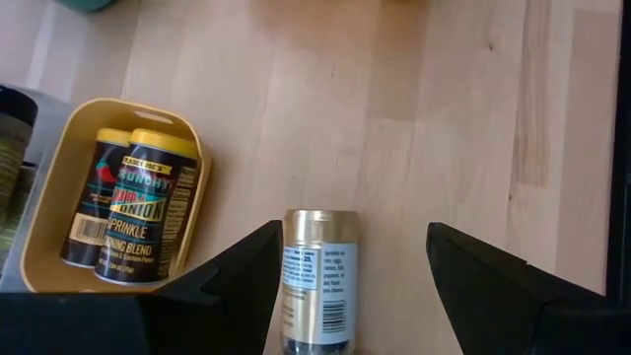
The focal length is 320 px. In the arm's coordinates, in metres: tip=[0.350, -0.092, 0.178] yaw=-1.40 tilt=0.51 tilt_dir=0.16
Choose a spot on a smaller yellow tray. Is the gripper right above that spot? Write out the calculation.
Smaller yellow tray: pixel (49, 177)
Where the gripper would land: (332, 234)
Gap right in the image ≈ -0.213 m
Gap up in the image ≈ 0.043 m
Image right, in the arm's axes = (cos(yaw), sin(yaw)) = (cos(-1.40), sin(-1.40)) = (0.170, -0.985)
Image up, in the arm's axes = (-sin(yaw), cos(yaw)) = (0.985, 0.170)
Move = gap right * image right + gap up * image up = -0.213 * (0.170, -0.985) + 0.043 * (0.985, 0.170) = (0.006, 0.217) m
Target = tip + move = (0.350, -0.092) + (0.006, 0.217) = (0.356, 0.125) m
Length of the move = sqrt(0.006^2 + 0.217^2) = 0.217 m
Lined up (within 0.02 m)? 0.217 >= 0.02, so no
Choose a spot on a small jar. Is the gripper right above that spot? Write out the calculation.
Small jar: pixel (317, 276)
Where the gripper would land: (332, 234)
Gap right in the image ≈ -0.011 m
Gap up in the image ≈ -0.031 m
Image right, in the arm's axes = (cos(yaw), sin(yaw)) = (cos(-1.40), sin(-1.40)) = (0.170, -0.985)
Image up, in the arm's axes = (-sin(yaw), cos(yaw)) = (0.985, 0.170)
Move = gap right * image right + gap up * image up = -0.011 * (0.170, -0.985) + (-0.031) * (0.985, 0.170) = (-0.032, 0.006) m
Target = tip + move = (0.350, -0.092) + (-0.032, 0.006) = (0.318, -0.086) m
Length of the move = sqrt((-0.032)^2 + 0.006^2) = 0.033 m
Lined up (within 0.02 m)? 0.033 >= 0.02, so no
